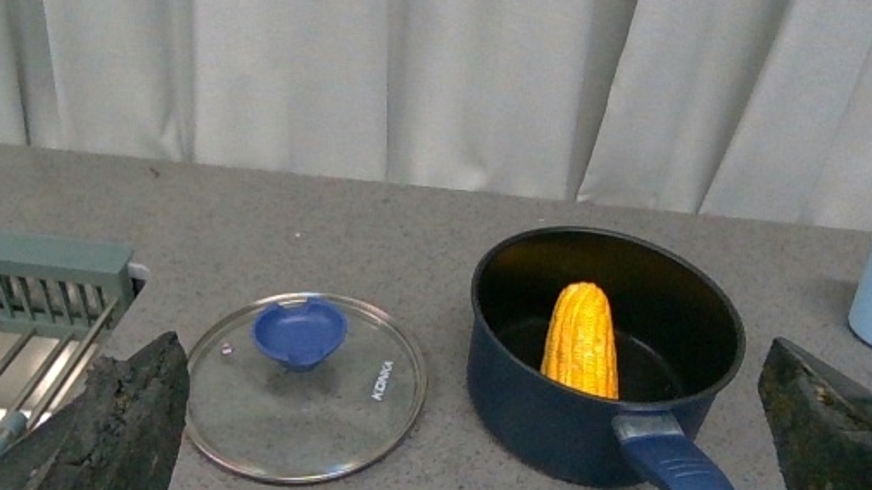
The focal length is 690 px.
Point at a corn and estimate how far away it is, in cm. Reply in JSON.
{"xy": [581, 347], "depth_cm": 43.2}
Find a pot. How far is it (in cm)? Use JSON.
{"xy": [676, 325], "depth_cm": 49.1}
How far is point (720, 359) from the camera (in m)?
0.43
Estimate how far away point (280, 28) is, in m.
0.64
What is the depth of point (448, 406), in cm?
47.5
